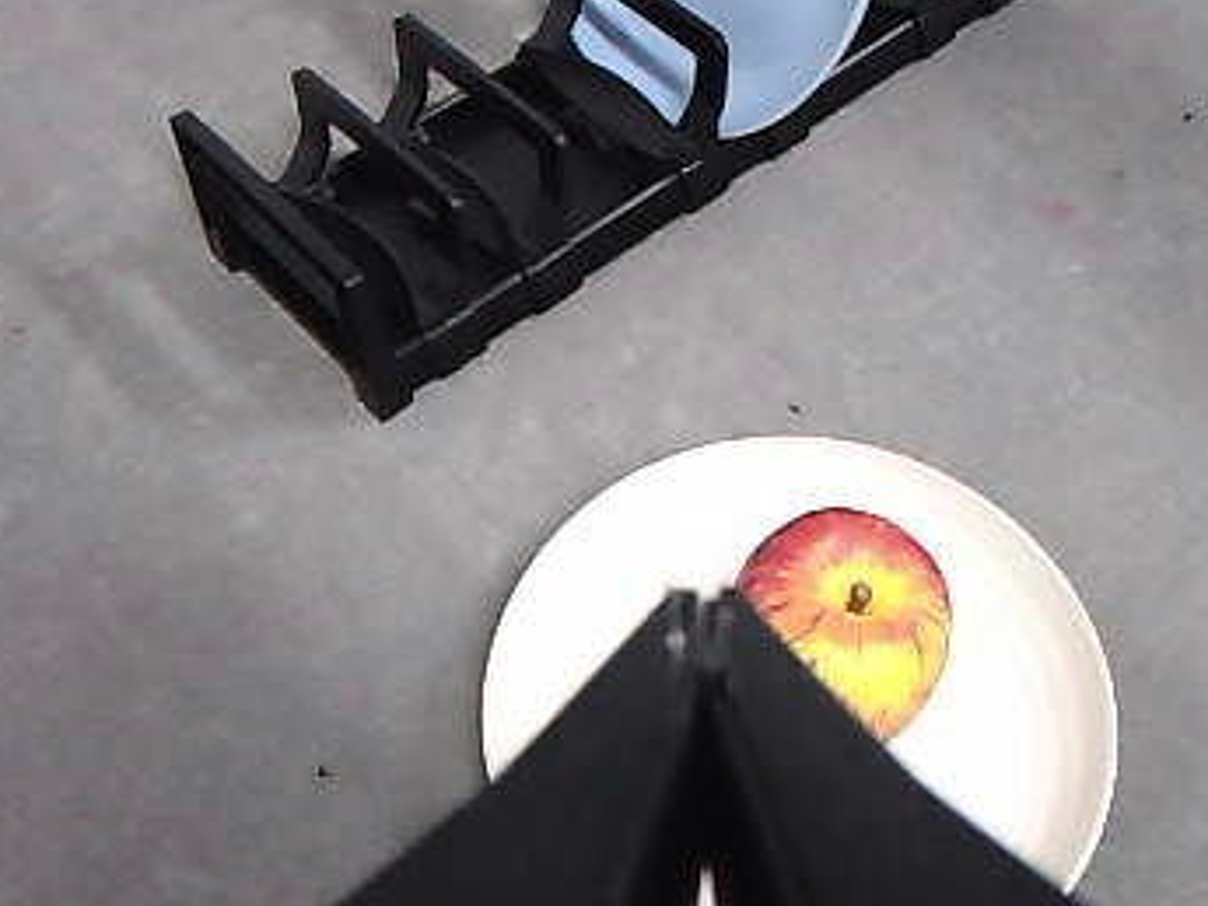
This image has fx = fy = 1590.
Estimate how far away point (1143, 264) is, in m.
0.663
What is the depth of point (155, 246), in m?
0.667
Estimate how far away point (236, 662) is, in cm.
54.4
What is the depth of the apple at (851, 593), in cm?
50.1
